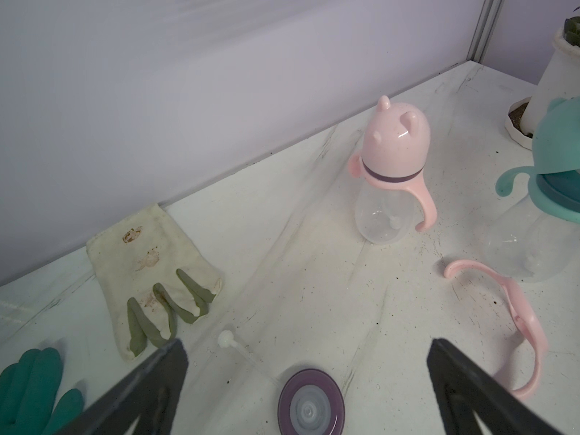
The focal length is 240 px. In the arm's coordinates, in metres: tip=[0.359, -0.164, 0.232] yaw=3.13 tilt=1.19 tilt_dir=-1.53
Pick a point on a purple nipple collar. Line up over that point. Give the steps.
Purple nipple collar: pixel (311, 403)
Spot straight below the gripper: (337, 407)
Gap right in the picture ≈ -0.024 m
Gap up in the picture ≈ 0.003 m
Picture right, in the arm's axes = (cos(yaw), sin(yaw)) = (cos(3.13), sin(3.13)) = (-1.000, 0.012)
Picture up, in the arm's axes = (-sin(yaw), cos(yaw)) = (-0.012, -1.000)
Move = gap right * picture right + gap up * picture up = -0.024 * (-1.000, 0.012) + 0.003 * (-0.012, -1.000) = (0.024, -0.003) m
Target = tip + move = (0.359, -0.164) + (0.024, -0.003) = (0.383, -0.167) m
Distance to move = sqrt(0.024^2 + (-0.003)^2) = 0.024 m
Already lined up (within 0.02 m)? 0.024 >= 0.02, so no
